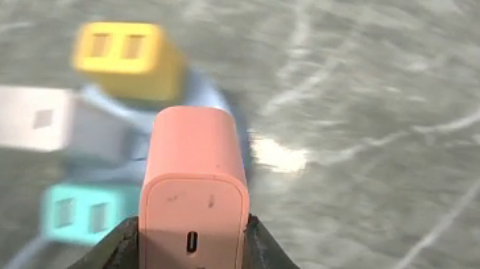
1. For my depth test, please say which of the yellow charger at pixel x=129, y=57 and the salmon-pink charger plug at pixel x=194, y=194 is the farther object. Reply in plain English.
As for the yellow charger at pixel x=129, y=57 and the salmon-pink charger plug at pixel x=194, y=194, the farther away is the yellow charger.
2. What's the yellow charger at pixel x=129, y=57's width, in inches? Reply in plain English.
The physical width of the yellow charger at pixel x=129, y=57 comes out to 2.1 in.
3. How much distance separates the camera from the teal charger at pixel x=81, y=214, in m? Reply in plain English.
The camera is separated from the teal charger at pixel x=81, y=214 by 0.232 m.
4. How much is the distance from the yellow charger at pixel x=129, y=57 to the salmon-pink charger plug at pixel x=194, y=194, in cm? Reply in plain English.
The distance of the yellow charger at pixel x=129, y=57 from the salmon-pink charger plug at pixel x=194, y=194 is about 12.4 cm.
